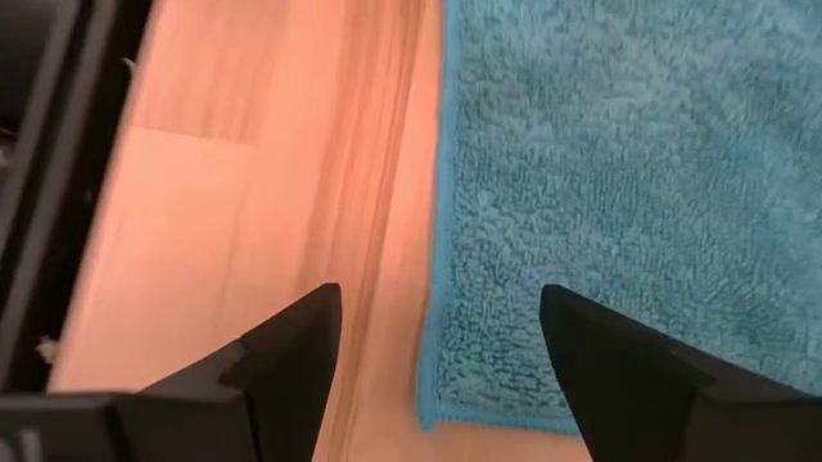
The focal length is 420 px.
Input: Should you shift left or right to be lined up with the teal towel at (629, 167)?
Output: right
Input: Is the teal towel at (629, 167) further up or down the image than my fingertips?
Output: up
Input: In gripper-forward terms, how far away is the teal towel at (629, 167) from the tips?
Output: approximately 3.4 centimeters
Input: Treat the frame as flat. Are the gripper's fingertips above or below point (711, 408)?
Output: above
